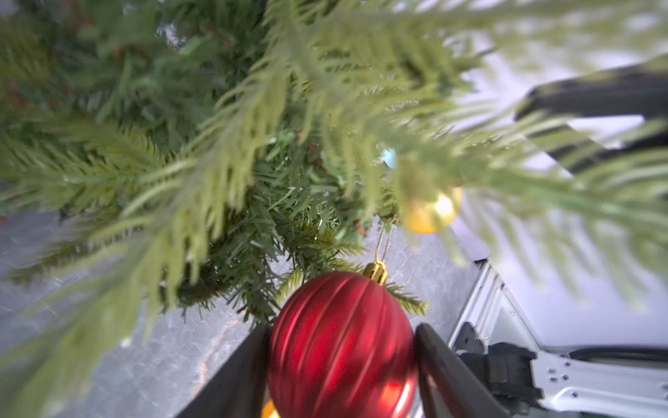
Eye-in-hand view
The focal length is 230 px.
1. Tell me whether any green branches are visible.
Yes, green branches are visible.
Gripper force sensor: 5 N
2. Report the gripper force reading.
The gripper force reading is 5 N.
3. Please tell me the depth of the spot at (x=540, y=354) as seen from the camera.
about 345 mm
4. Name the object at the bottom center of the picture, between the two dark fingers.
A red Christmas ornament
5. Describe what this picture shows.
A gripper's dark fingers are around a shiny red Christmas ornament hanging among the green branches of an artificial tree.
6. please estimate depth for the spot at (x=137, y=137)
about 117 mm
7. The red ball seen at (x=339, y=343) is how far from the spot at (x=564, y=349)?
about 912 mm
